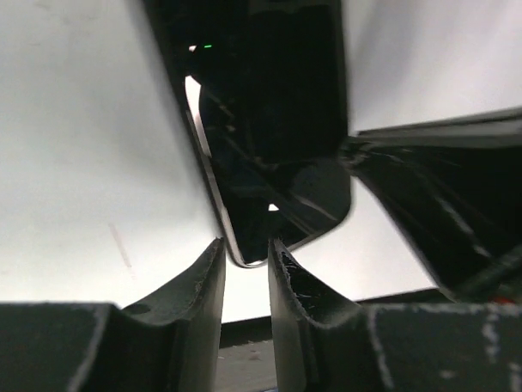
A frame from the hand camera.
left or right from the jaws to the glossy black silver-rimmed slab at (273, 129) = right
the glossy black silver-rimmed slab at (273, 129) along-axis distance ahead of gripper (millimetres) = 39
